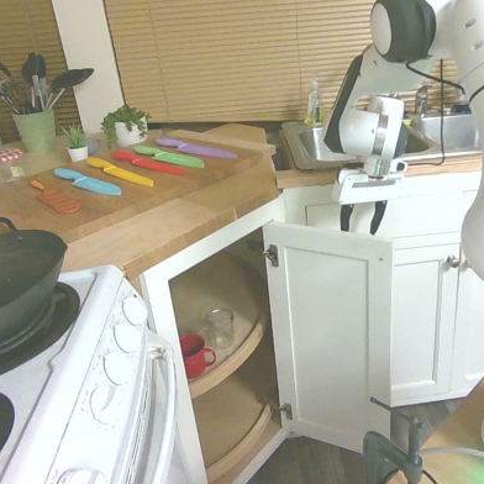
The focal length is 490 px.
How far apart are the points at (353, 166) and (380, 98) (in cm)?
16.5
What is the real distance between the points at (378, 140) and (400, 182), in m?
0.230
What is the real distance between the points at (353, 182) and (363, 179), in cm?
2.7
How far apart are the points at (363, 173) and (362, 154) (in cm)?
10.1
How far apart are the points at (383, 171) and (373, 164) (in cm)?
2.9
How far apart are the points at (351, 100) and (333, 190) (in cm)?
26.9
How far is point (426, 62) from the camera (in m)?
0.794
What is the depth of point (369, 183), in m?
1.157
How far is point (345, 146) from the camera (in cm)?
102.8
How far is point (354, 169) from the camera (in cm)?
113.3
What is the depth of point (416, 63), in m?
0.792
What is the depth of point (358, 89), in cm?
90.0
